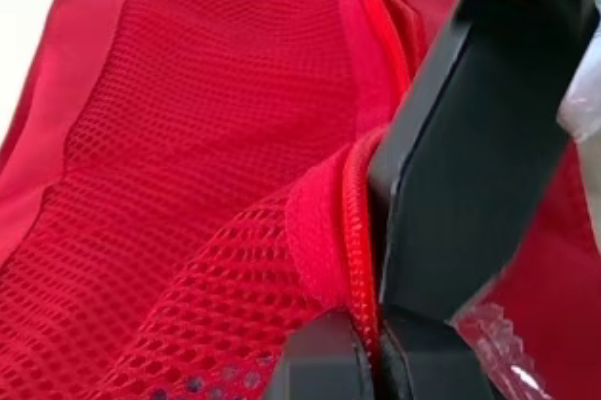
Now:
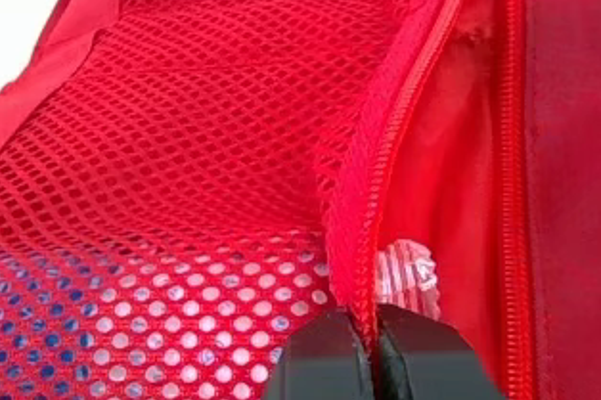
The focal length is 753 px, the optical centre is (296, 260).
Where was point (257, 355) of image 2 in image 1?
out of view
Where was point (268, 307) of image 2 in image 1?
out of view
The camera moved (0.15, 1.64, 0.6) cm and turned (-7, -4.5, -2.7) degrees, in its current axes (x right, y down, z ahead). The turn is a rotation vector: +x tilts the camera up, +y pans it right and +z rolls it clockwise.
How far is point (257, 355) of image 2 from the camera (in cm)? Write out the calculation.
In image 1: out of view, so can't triangulate
Estimated depth ≈ 11.3 cm
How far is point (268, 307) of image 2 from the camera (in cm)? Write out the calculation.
In image 1: out of view, so can't triangulate
Estimated depth ≈ 11.7 cm
